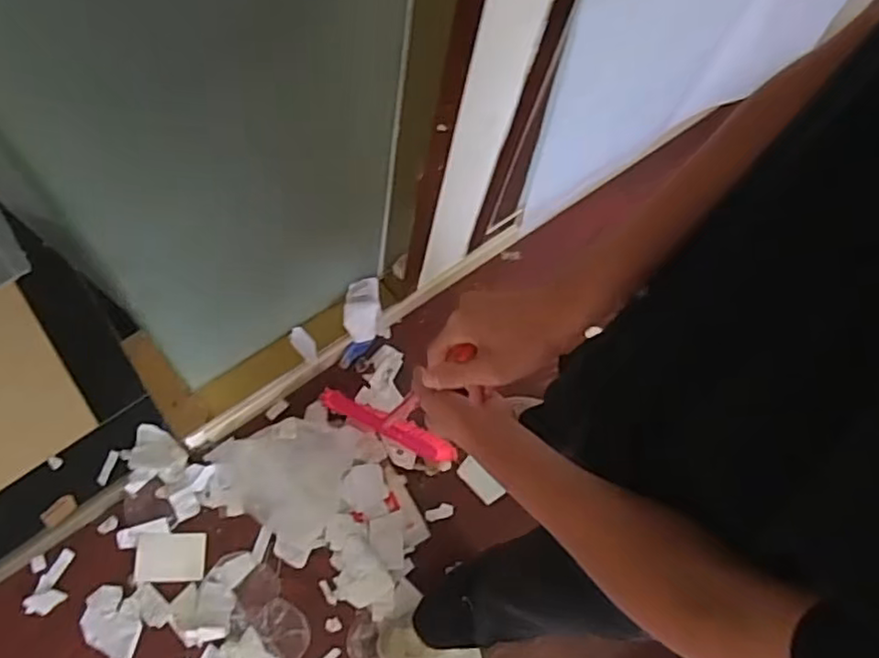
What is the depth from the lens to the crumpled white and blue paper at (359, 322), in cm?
155.4
